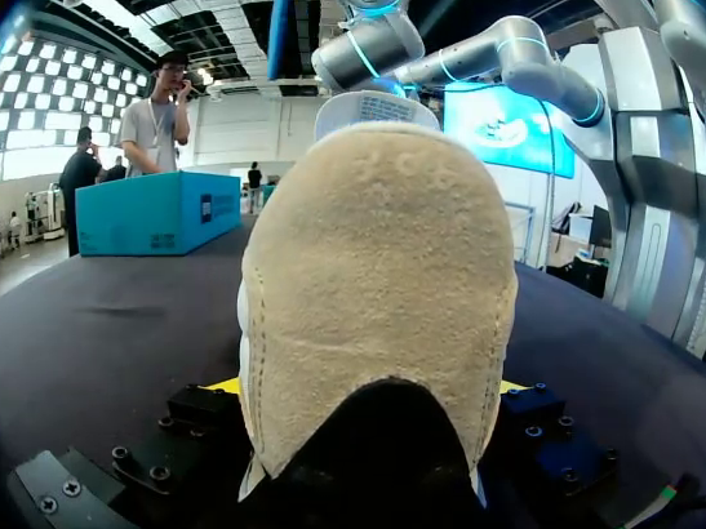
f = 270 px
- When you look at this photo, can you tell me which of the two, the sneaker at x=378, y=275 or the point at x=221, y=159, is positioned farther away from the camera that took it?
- The point at x=221, y=159.
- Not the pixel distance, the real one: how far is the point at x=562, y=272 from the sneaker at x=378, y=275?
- ~2727 mm.
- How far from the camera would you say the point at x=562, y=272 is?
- ~1989 mm.
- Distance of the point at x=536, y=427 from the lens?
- ~52 mm.
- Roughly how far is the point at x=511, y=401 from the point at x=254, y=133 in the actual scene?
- ~7242 mm.
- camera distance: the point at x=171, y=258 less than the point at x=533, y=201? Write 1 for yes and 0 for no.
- 1
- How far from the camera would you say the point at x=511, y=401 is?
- ~67 mm.
